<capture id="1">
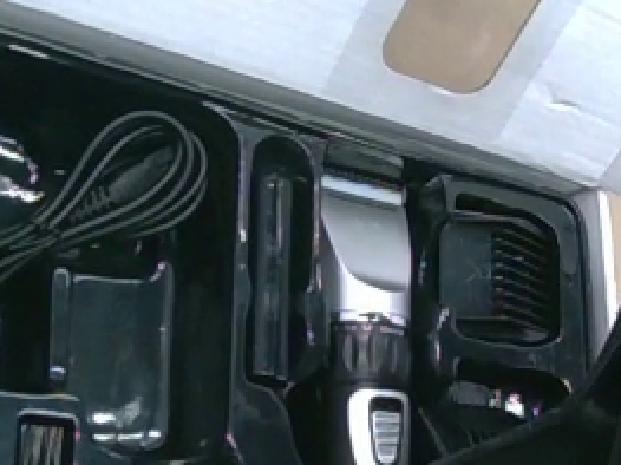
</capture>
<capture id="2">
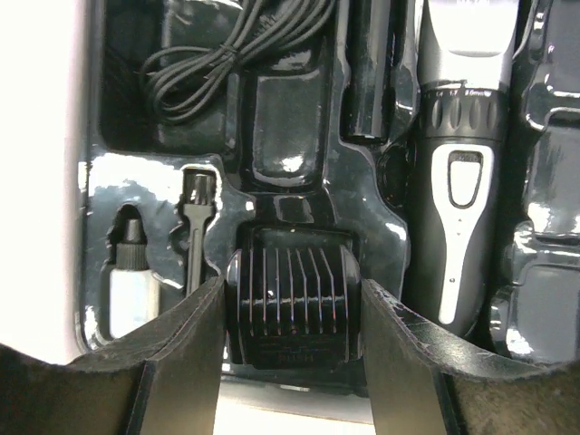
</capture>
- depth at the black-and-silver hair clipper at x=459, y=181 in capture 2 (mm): 156
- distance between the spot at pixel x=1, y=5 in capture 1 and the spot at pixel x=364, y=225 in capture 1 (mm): 135
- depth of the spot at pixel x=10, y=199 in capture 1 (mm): 311
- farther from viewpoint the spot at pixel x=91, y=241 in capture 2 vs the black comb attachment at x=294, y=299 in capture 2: spot at pixel x=91, y=241 in capture 2
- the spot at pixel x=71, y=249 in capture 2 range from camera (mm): 171
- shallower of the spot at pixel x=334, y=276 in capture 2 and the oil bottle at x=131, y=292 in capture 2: spot at pixel x=334, y=276 in capture 2
